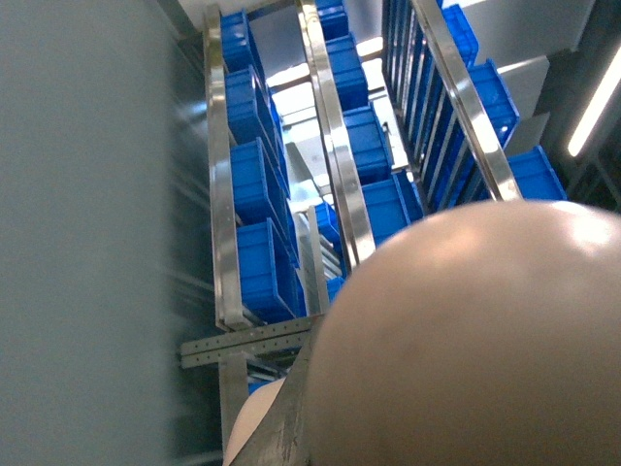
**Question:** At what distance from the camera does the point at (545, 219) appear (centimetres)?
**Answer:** 6.2 cm

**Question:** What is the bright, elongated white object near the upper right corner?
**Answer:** A tube-shaped light

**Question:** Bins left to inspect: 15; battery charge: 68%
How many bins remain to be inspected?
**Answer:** There are 15 bins left to inspect.

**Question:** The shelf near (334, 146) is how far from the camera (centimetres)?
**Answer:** 178.0 cm

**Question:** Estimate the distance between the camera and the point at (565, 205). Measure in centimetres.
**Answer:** 6.6 cm

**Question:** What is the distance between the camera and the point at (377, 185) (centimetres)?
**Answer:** 167.0 cm

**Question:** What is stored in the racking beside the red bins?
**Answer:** The bins are blue, not red.

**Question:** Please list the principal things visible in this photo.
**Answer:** Bins, metal racking, a light, a rounded beige object

